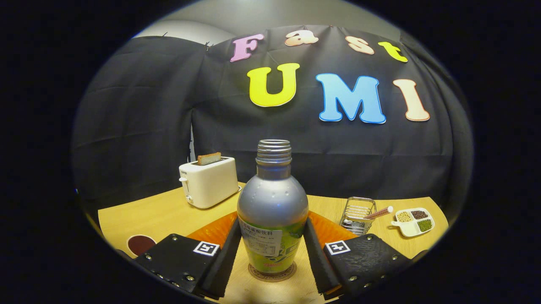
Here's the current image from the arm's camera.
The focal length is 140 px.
For this photo, is the bottle seen at (272, 210) or the toaster seen at (209, 181) closer to the camera? Tell me briefly. -> the bottle
For this photo, is the spot at (360, 237) or the spot at (385, 128) closer to the camera? Tell me briefly. -> the spot at (360, 237)
For this photo, is the spot at (369, 150) or the spot at (319, 180) closer to the camera? Tell me briefly. -> the spot at (369, 150)
For this photo, is the spot at (274, 137) or the spot at (334, 156) closer to the camera? Tell me briefly. -> the spot at (334, 156)
Please tell me the depth of the spot at (331, 74) as seen from the camera. Tell me briefly. -> The depth is 498 millimeters.
Could you work out the distance between the bottle seen at (272, 210) and the toaster seen at (209, 181)? Tell me briefly. -> My estimate is 394 millimeters.
If I drew a straight line from the spot at (334, 156) to the spot at (369, 150), how long would it be? Tell me briefly. -> Best guess: 162 millimeters.
